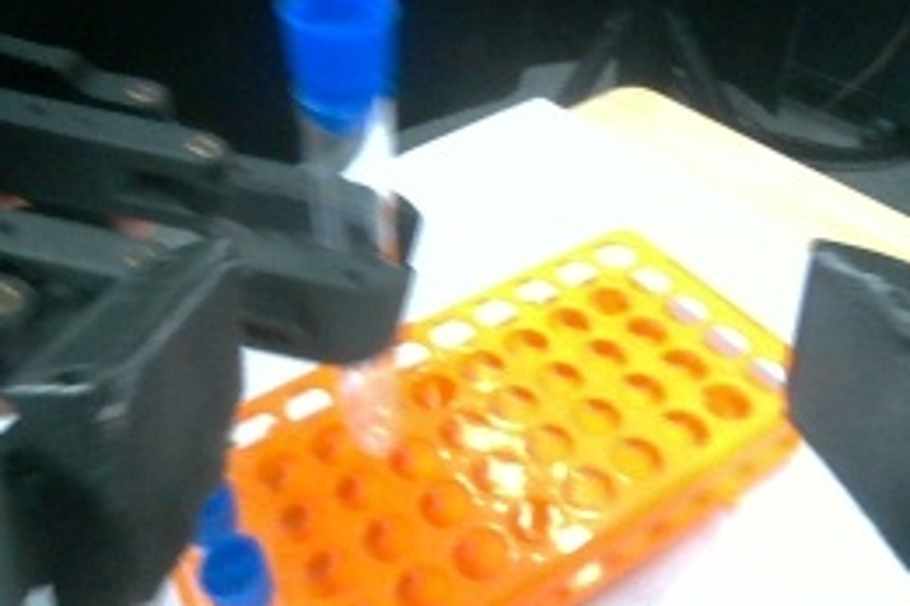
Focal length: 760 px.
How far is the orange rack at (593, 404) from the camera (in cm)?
30.1
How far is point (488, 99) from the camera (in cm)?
154.7
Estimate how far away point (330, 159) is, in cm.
12.8
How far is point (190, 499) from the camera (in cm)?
8.1
